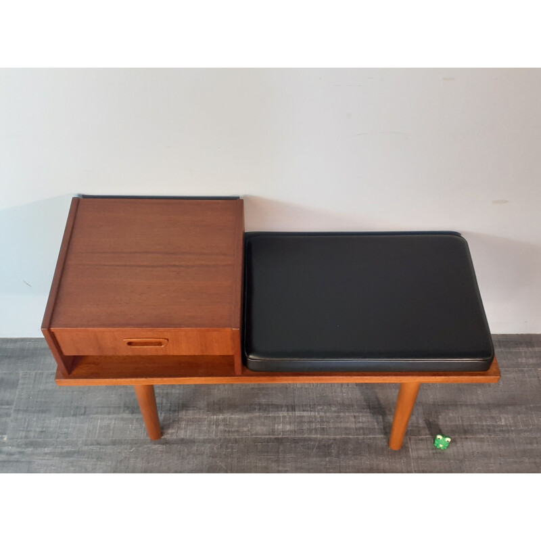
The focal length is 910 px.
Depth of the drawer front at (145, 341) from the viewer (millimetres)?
1785 mm.
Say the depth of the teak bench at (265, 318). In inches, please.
74.4 in.
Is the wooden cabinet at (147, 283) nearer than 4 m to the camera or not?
Yes.
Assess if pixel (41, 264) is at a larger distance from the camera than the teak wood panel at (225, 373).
Yes.
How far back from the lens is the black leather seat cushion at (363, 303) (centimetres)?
191.6 cm.
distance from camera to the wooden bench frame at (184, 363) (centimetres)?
191.2 cm.
